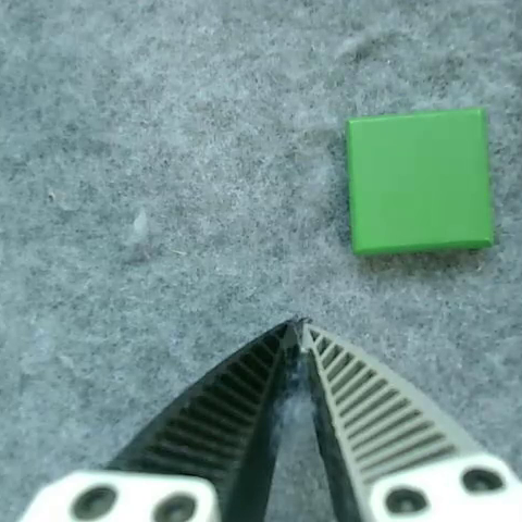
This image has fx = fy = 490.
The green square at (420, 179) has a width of 3.4 cm.
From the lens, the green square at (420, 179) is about 12.2 cm away.
